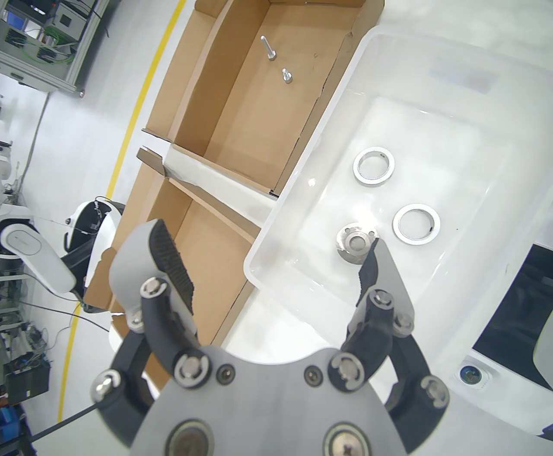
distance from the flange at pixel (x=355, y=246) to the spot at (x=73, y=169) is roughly 291.2 centimeters
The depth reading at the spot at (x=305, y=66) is 31.8 centimeters.
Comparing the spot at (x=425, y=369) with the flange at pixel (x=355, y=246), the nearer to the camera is the spot at (x=425, y=369).
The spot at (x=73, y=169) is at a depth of 206.1 centimeters.
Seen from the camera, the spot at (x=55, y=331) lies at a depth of 218.5 centimeters.
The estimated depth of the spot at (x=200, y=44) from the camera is 46.6 centimeters.
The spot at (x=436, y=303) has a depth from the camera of 23.3 centimeters.
